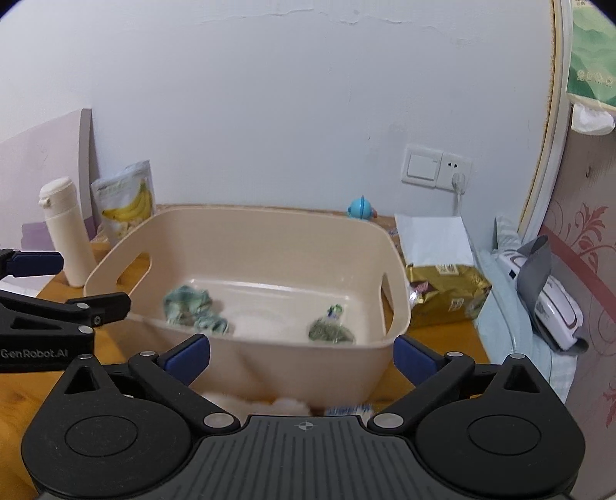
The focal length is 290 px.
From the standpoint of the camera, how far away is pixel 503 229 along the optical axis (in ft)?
2.07

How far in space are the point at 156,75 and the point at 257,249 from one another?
503 mm

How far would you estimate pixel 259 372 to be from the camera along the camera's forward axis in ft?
0.68

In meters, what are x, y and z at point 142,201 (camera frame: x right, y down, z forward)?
(-0.303, -0.129, 0.462)

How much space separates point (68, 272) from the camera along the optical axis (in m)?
0.36

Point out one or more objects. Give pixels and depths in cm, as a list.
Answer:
- crumpled green cloth (193, 310): 31.7 cm
- beige plastic bin (270, 231): 36.2 cm
- cream bottle (66, 231): 32.1 cm
- gold packet (447, 290): 32.8 cm
- small blue toy (360, 210): 54.7 cm
- white envelope (433, 239): 38.4 cm

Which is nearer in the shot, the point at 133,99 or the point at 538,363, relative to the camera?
the point at 538,363

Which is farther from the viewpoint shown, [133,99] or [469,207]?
[469,207]

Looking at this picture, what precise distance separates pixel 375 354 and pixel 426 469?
0.15 meters

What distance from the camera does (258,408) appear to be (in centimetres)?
20.3

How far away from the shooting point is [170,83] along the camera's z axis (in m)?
0.49

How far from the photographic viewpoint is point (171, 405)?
0.06m

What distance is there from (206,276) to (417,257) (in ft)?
0.98

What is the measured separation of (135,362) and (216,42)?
63.6 cm

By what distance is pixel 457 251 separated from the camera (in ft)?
1.24

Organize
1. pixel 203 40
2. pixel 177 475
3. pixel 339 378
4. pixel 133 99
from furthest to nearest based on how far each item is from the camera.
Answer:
pixel 133 99 → pixel 203 40 → pixel 339 378 → pixel 177 475

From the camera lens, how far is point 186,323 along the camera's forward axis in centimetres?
30.7

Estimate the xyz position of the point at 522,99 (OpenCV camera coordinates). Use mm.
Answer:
(526, -416, 452)
